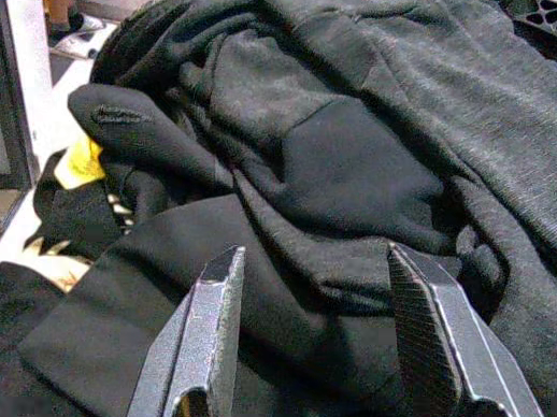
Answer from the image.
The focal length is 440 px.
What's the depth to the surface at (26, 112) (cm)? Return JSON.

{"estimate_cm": 95}

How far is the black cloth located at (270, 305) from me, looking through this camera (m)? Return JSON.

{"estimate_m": 0.15}

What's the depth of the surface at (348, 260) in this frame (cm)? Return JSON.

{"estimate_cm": 14}

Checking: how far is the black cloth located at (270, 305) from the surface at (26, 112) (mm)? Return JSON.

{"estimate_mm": 1003}

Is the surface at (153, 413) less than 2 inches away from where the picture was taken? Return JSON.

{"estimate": false}

